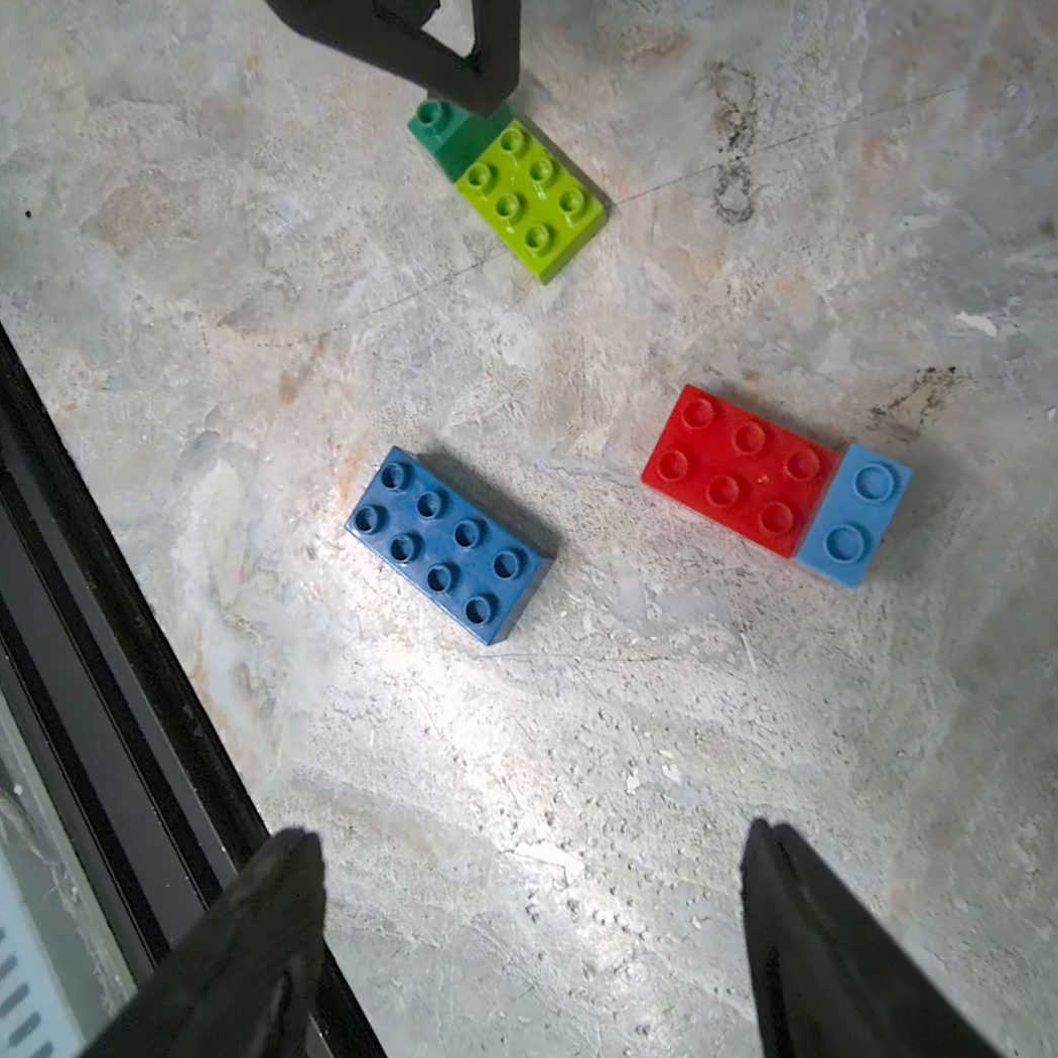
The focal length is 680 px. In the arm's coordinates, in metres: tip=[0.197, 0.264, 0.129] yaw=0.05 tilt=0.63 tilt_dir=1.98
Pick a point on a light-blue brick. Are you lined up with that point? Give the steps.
Light-blue brick: at (854, 513)
Where the gripper would land if it went straight down: (618, 699)
Offset right in the image ≈ 0.064 m
Offset up in the image ≈ 0.052 m
Image right, in the arm's axes = (cos(yaw), sin(yaw)) = (cos(0.05), sin(0.05)) = (0.999, 0.050)
Image up, in the arm's axes = (-sin(yaw), cos(yaw)) = (-0.050, 0.999)
Move = offset right × image right + offset up × image up = 0.064 × (0.999, 0.050) + 0.052 × (-0.050, 0.999) = (0.061, 0.055) m
Target = tip + move = (0.197, 0.264) + (0.061, 0.055) = (0.258, 0.319) m
Length of the move = √(0.061² + 0.055²) = 0.082 m
Lined up (within 0.02 m)? 0.082 ≥ 0.02, so no
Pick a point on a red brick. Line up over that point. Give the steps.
Red brick: at (737, 472)
Where the gripper would land if it went straight down: (618, 699)
Offset right in the image ≈ 0.037 m
Offset up in the image ≈ 0.064 m
Image right, in the arm's axes = (cos(yaw), sin(yaw)) = (cos(0.05), sin(0.05)) = (0.999, 0.050)
Image up, in the arm's axes = (-sin(yaw), cos(yaw)) = (-0.050, 0.999)
Move = offset right × image right + offset up × image up = 0.037 × (0.999, 0.050) + 0.064 × (-0.050, 0.999) = (0.034, 0.066) m
Target = tip + move = (0.197, 0.264) + (0.034, 0.066) = (0.231, 0.330) m
Length of the move = √(0.034² + 0.066²) = 0.074 m
Lined up before moving (within 0.02 m)? 0.074 ≥ 0.02, so no
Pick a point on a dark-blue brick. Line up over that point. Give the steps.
Dark-blue brick: at (447, 543)
Where the gripper would land if it went straight down: (618, 699)
Offset right in the image ≈ -0.051 m
Offset up in the image ≈ 0.046 m
Image right, in the arm's axes = (cos(yaw), sin(yaw)) = (cos(0.05), sin(0.05)) = (0.999, 0.050)
Image up, in the arm's axes = (-sin(yaw), cos(yaw)) = (-0.050, 0.999)
Move = offset right × image right + offset up × image up = -0.051 × (0.999, 0.050) + 0.046 × (-0.050, 0.999) = (-0.053, 0.043) m
Target = tip + move = (0.197, 0.264) + (-0.053, 0.043) = (0.144, 0.307) m
Length of the move = √((-0.053)² + 0.043²) = 0.068 m
Lined up before moving (within 0.02 m)? 0.068 ≥ 0.02, so no
